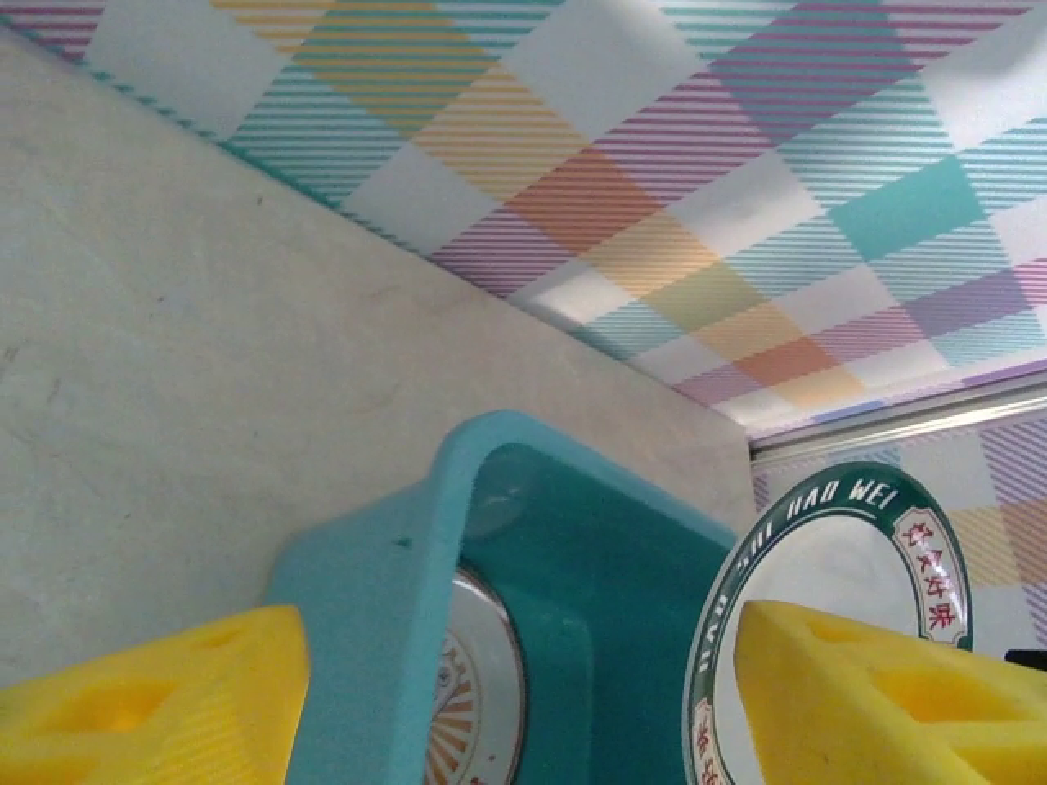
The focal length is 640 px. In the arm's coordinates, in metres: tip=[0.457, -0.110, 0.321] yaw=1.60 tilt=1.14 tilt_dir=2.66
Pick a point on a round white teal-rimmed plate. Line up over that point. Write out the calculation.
Round white teal-rimmed plate: at (859, 547)
Going straight down, the gripper lands at: (21, 691)
Error right in the picture: about 0.251 m
Error up in the picture: about 0.058 m
Picture right, in the arm's axes = (cos(yaw), sin(yaw)) = (cos(1.60), sin(1.60)) = (-0.029, 1.000)
Picture up, in the arm's axes = (-sin(yaw), cos(yaw)) = (-1.000, -0.029)
Move = error right * picture right + error up * picture up = 0.251 * (-0.029, 1.000) + 0.058 * (-1.000, -0.029) = (-0.065, 0.249) m
New position = tip + move = (0.457, -0.110) + (-0.065, 0.249) = (0.392, 0.139) m
Length of the move = sqrt((-0.065)^2 + 0.249^2) = 0.257 m
Lined up already (within 0.02 m)? 0.257 >= 0.02, so no
